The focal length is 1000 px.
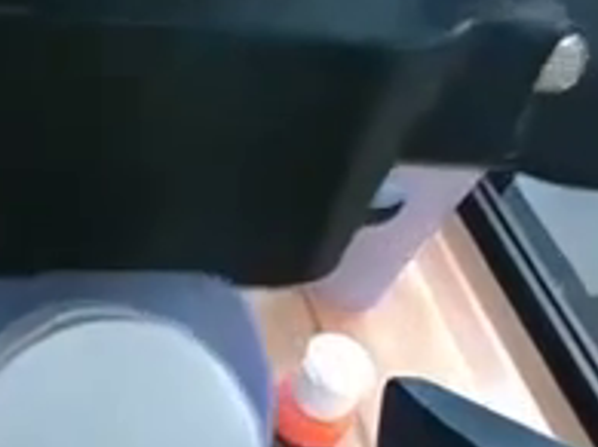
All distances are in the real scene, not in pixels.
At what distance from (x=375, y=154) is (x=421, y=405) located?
27 mm

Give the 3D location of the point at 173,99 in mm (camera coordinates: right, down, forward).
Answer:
(-11, -11, 85)

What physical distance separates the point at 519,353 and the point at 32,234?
53.0 centimetres

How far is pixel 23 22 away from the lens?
0.08 m

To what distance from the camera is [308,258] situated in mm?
101

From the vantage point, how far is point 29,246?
9.2cm

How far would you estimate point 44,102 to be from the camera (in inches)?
3.23

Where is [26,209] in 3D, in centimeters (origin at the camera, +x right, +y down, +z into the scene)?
(-2.5, -0.1, 8.9)

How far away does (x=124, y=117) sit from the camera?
85 millimetres

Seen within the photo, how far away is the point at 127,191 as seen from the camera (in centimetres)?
9.0

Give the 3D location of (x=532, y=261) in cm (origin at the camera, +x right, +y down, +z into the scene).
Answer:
(13.6, 2.4, 64.4)

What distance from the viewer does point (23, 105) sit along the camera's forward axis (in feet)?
0.27

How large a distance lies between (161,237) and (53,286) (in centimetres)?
1.3

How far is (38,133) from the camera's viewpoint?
0.275 ft

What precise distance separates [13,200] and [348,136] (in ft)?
0.10

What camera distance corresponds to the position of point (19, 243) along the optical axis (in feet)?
0.30
